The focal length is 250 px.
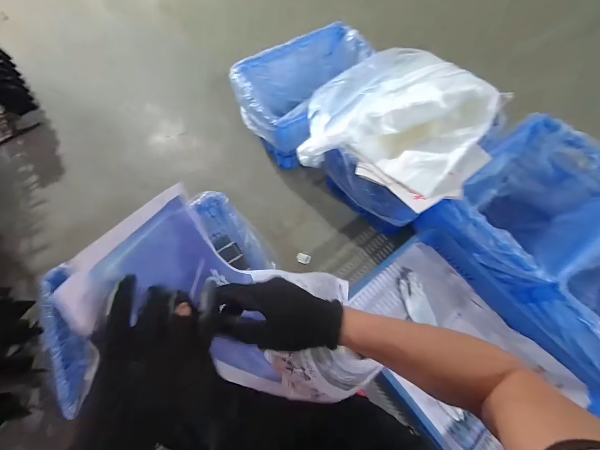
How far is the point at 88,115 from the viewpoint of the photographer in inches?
43.20

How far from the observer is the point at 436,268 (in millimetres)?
828

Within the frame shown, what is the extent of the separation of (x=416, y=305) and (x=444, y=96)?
0.609 m

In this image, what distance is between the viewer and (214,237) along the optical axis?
0.853 metres

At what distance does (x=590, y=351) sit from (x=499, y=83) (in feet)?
3.417

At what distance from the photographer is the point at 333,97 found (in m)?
0.792

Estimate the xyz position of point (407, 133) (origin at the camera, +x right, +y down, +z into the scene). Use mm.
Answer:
(305, -259, 719)

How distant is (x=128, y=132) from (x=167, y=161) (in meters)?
0.212

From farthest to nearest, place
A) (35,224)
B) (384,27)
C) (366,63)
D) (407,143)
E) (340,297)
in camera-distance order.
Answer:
(384,27), (35,224), (366,63), (407,143), (340,297)

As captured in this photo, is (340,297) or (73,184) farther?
(73,184)

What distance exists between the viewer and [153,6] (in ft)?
5.922

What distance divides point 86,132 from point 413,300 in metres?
1.464

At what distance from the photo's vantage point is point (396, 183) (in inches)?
27.81

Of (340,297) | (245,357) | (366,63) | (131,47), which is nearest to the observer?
(245,357)

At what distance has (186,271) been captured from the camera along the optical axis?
1.276 ft

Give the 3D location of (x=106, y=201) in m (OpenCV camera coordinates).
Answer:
(-0.823, -0.102, 1.082)

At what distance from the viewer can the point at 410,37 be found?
1528 mm

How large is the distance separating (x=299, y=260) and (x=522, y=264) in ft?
2.033

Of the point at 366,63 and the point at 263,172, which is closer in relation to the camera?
the point at 366,63

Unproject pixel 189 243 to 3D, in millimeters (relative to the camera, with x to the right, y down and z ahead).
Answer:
(-194, 33, 447)

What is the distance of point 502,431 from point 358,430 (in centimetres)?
16.6

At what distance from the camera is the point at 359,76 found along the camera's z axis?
822mm

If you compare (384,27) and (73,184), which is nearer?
(73,184)
